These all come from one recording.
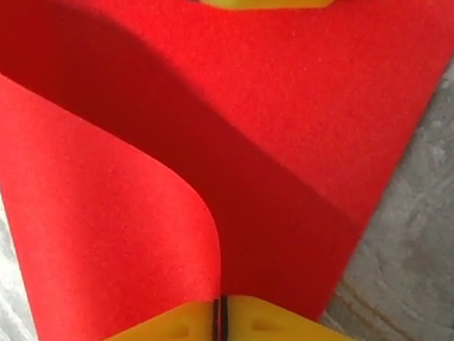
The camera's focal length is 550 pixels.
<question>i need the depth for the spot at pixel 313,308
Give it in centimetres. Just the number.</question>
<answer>10.2</answer>
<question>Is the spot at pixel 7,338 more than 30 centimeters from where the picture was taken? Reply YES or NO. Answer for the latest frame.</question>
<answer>NO.</answer>
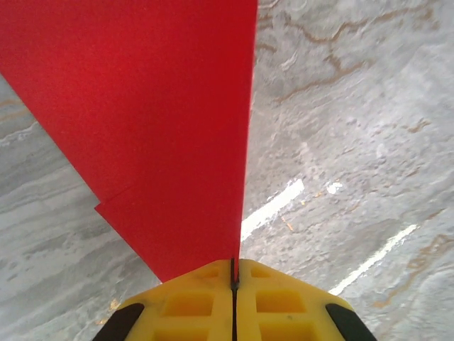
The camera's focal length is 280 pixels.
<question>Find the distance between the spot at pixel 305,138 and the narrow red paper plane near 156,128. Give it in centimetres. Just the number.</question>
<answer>6.0</answer>
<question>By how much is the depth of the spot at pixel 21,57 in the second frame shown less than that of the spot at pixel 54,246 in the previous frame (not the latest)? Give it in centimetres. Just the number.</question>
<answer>3.0</answer>
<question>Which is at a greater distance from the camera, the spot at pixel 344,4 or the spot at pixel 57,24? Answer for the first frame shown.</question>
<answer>spot at pixel 57,24</answer>
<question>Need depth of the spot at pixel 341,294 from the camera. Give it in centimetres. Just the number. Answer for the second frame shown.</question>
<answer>13.2</answer>
